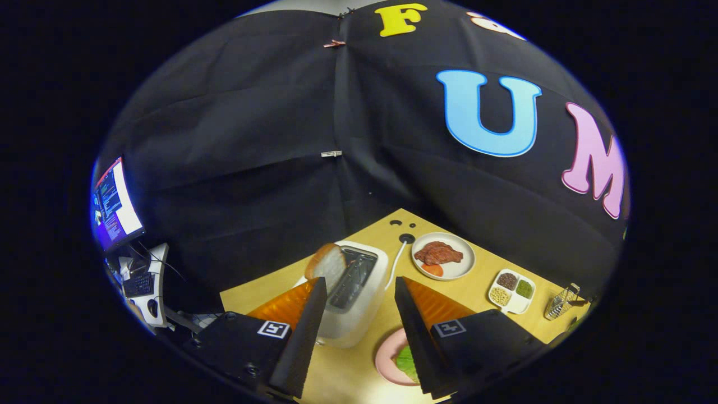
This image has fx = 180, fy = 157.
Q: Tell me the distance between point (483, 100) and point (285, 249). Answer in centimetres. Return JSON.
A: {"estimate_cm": 107.9}
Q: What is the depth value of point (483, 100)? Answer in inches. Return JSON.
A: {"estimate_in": 13.9}
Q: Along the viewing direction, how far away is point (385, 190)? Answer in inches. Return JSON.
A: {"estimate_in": 34.0}
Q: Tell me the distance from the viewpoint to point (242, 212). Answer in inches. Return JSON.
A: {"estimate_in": 26.5}
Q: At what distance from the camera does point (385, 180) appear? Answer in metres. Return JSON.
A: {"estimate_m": 0.828}
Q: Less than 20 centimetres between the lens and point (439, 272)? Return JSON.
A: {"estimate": false}
